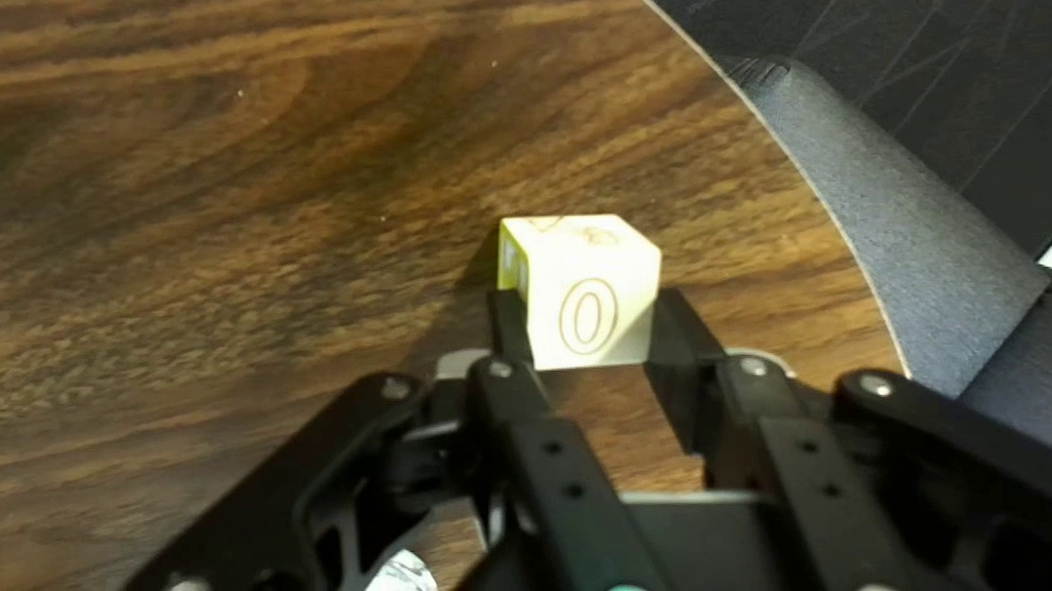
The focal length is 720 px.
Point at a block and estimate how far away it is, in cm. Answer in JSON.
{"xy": [578, 260], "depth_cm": 15.5}
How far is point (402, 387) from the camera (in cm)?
11.9
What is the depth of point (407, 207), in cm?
17.6
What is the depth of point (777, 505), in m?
0.089
